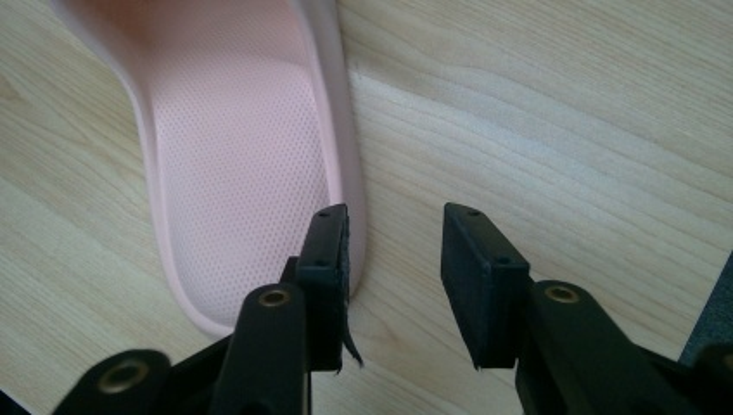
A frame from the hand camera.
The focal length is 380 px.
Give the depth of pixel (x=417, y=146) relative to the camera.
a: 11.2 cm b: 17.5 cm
b
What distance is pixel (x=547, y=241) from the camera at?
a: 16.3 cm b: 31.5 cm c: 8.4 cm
a
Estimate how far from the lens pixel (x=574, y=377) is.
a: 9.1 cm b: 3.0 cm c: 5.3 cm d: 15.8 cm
c
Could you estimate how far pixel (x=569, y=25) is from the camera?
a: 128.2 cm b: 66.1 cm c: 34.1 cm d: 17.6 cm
d
